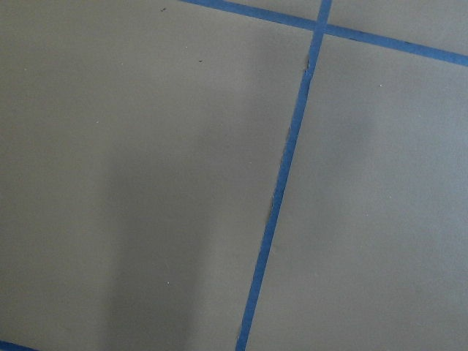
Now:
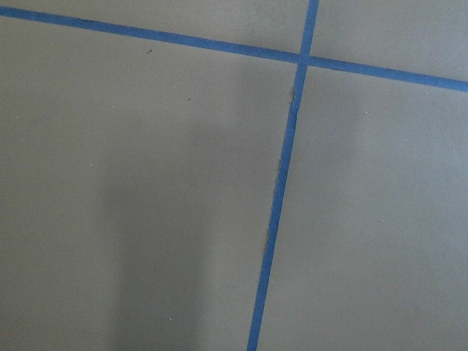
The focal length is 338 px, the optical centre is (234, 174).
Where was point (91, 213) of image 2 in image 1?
[94, 171]
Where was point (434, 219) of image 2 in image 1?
[442, 198]
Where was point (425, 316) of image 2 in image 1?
[425, 296]
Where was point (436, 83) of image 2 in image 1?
[454, 60]
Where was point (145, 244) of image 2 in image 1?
[147, 206]
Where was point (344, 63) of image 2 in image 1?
[361, 34]
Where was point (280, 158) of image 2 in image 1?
[289, 127]
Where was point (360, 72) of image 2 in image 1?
[378, 43]
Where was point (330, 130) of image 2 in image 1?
[343, 101]
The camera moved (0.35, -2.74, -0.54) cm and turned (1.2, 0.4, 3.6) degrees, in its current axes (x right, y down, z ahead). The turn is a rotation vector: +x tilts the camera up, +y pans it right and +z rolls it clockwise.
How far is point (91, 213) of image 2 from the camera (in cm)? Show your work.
Match in image 1: (94, 171)
Lens distortion: small
Without the rotation = (94, 171) rotated by (-1.2, -0.4, -3.6) degrees = (91, 187)
Parallax in y = 187 - 213 = -26 px
Pixels from centre = 187 - 174 = 13 px
Depth = (focal length * move down - pixels from centre * move ahead) / parallax = (338 * (-2.74) - 13 * (-0.54)) / (-26) = (-926.12 - (-7.02)) / (-26) = -919.1 / (-26) = 35.4 cm
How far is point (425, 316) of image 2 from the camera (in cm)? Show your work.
Match in image 1: (425, 296)
Lens distortion: small
Without the rotation = (425, 296) rotated by (-1.2, -0.4, -3.6) degrees = (431, 291)
Parallax in y = 291 - 316 = -25 px
Pixels from centre = 291 - 174 = 117 px
Depth = (focal length * move down - pixels from centre * move ahead) / parallax = (338 * (-2.74) - 117 * (-0.54)) / (-25) = (-926.12 - (-63.18)) / (-25) = -862.94 / (-25) = 34.5 cm
